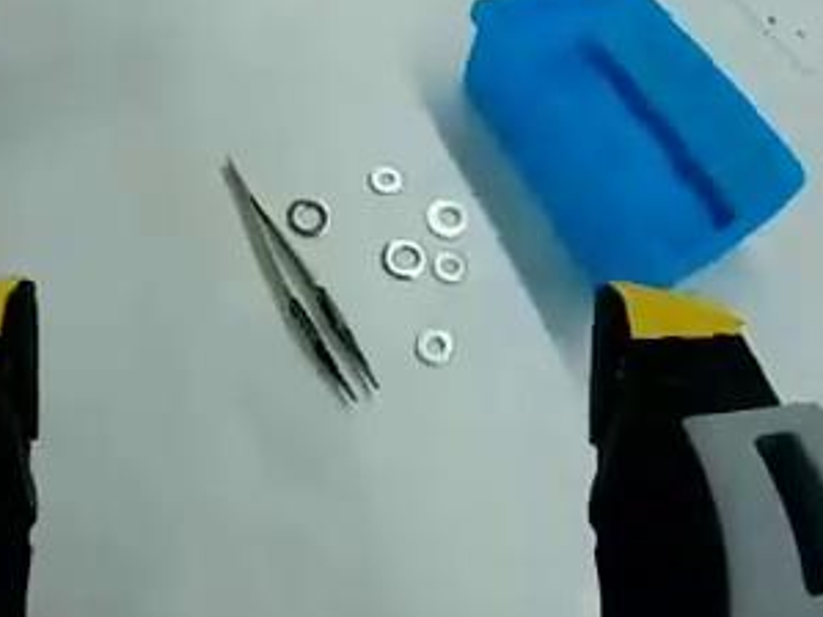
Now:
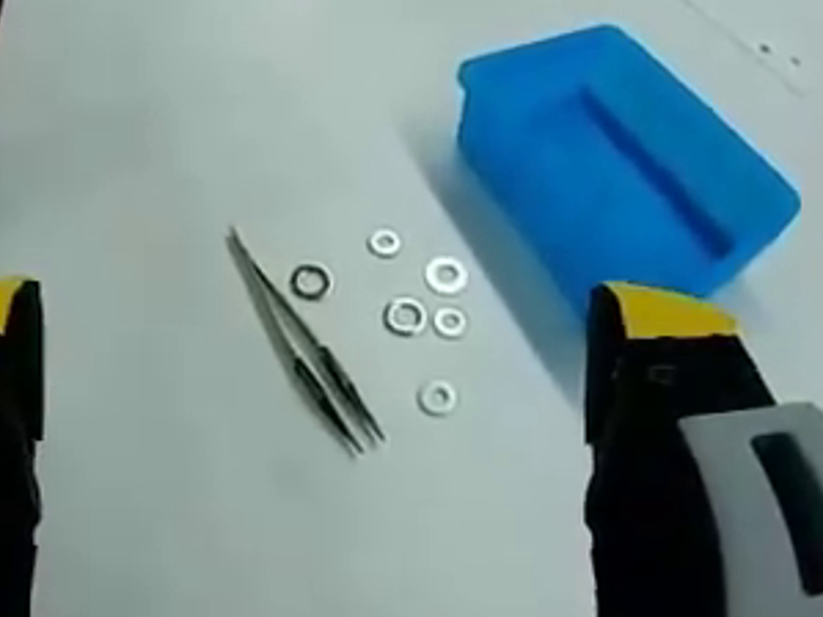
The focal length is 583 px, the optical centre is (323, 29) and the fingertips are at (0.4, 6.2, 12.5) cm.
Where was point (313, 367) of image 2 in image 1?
[308, 309]
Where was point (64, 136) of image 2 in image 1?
[59, 63]
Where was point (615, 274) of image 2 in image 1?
[619, 237]
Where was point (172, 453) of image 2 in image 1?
[162, 398]
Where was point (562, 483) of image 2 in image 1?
[560, 442]
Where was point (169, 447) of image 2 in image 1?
[159, 392]
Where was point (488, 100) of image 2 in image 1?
[499, 40]
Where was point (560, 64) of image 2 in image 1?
[572, 11]
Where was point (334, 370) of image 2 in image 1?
[330, 312]
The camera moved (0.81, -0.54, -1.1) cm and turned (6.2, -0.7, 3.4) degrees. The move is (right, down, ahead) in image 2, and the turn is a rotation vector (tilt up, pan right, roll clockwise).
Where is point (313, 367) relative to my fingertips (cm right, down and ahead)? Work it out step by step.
Match in image 1: (308, 309)
Lens distortion: too large to triangulate
Depth ≈ 20.9 cm
Right of the camera ≈ -0.4 cm
Down from the camera ≈ 13.8 cm
From the fingertips = (right, down, depth) - fingertips = (-0.4, 13.8, 20.9) - (0.4, 6.2, 12.5) = (-0.8, 7.6, 8.4) cm
Would the fingertips close on that exact spot? no
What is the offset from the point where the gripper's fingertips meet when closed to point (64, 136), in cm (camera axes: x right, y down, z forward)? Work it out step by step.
Match in image 1: (59, 63)
Lens distortion: too large to triangulate
Depth ≈ 31.2 cm
Right of the camera ≈ -15.1 cm
Down from the camera ≈ 6.2 cm
From the fingertips = (right, down, depth) - fingertips = (-15.1, 6.2, 31.2) - (0.4, 6.2, 12.5) = (-15.5, 0.0, 18.7) cm
Would the fingertips close on that exact spot? no
